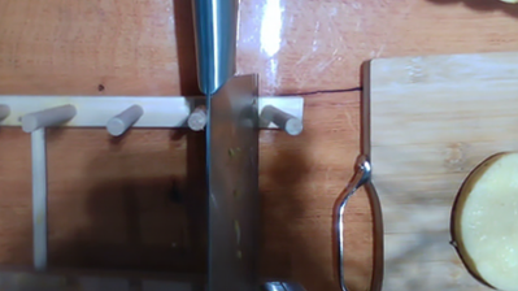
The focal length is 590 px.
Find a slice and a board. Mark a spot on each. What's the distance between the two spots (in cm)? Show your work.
Slice: at (506, 209), depth ≈ 35.9 cm
Board: at (461, 108), depth ≈ 36.5 cm
Offset across the image ≈ 6.7 cm
Depth offset = 36.5 − 35.9 = 0.6 cm
Total distance = √(offset across the image² + depth offset²) = √(6.7² + 0.6²) = 6.7 cm
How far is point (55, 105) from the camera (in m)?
0.375
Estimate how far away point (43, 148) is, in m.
0.390
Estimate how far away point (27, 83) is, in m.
0.389
